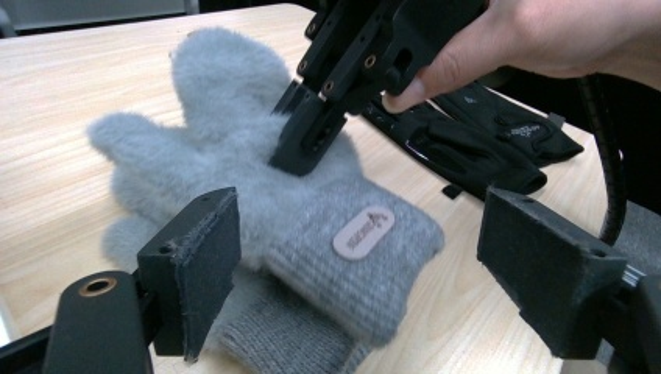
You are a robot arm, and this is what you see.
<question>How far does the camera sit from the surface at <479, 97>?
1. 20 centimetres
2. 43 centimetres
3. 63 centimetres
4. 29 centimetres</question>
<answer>2.</answer>
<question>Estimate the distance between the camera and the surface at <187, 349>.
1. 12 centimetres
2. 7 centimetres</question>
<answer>2.</answer>
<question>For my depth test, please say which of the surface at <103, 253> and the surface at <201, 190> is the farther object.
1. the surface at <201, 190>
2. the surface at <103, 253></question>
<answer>2.</answer>
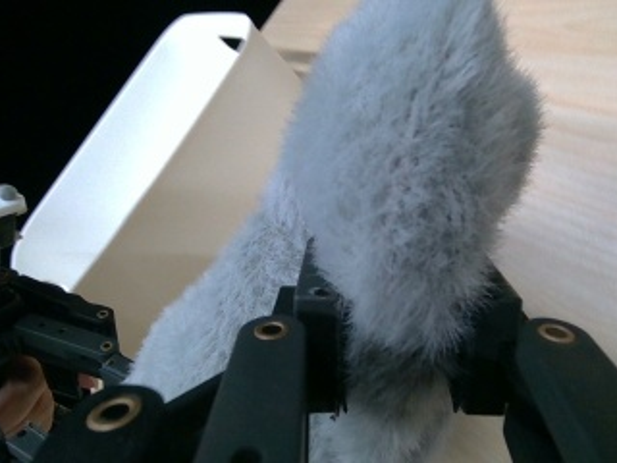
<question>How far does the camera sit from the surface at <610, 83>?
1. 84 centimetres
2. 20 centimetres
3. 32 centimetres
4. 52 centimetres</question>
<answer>2.</answer>
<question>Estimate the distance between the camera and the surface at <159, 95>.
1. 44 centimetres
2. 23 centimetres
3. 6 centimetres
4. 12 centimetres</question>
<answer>1.</answer>
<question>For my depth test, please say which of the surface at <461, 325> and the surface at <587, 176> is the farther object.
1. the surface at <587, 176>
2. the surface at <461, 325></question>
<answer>1.</answer>
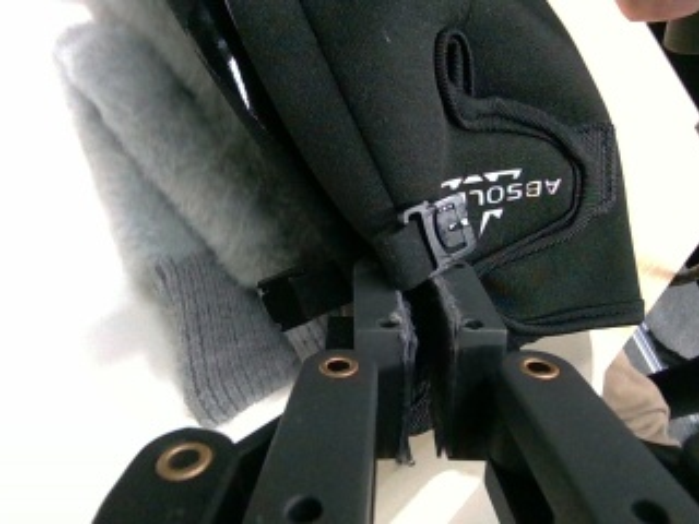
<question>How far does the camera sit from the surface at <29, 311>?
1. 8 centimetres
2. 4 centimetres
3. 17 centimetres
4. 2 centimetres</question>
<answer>3.</answer>
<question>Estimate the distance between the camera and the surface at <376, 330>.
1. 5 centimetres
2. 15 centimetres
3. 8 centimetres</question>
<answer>3.</answer>
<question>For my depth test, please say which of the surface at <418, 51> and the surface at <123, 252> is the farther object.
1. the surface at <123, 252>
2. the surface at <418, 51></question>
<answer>1.</answer>
